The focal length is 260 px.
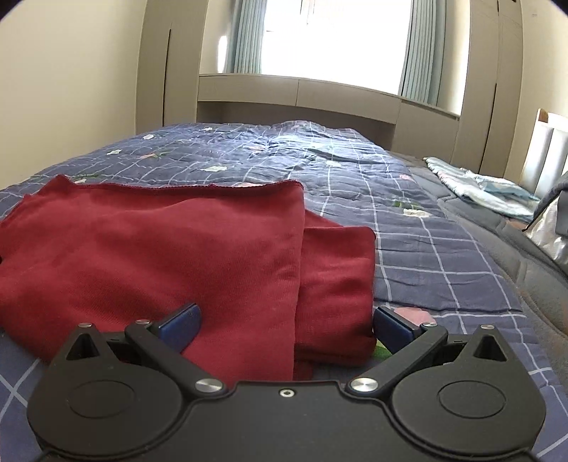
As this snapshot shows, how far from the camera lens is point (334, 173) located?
1.563 feet

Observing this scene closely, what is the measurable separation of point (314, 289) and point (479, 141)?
2.032m

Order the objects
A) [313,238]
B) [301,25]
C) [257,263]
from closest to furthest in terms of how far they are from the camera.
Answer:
1. [257,263]
2. [313,238]
3. [301,25]

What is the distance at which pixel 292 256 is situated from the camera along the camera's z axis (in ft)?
0.644

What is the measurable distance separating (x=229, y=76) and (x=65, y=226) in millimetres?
1714

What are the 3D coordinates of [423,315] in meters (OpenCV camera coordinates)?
(0.102, 0.054, 0.177)

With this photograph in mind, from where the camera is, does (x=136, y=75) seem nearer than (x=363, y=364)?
No

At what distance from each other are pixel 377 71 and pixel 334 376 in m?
2.336

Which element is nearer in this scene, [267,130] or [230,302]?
[230,302]

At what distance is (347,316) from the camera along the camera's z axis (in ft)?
0.496

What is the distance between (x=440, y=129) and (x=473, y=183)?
0.949 m

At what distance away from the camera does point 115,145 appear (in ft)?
2.251

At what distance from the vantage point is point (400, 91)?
175.0 centimetres

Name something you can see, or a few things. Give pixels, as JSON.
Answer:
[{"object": "pale blue patterned cloth", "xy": [486, 190]}]

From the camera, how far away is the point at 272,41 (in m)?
1.774

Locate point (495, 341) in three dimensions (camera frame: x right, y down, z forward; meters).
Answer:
(0.072, 0.033, 0.066)

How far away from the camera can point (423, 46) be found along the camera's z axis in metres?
1.506

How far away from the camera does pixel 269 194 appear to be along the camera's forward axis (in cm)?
28.1
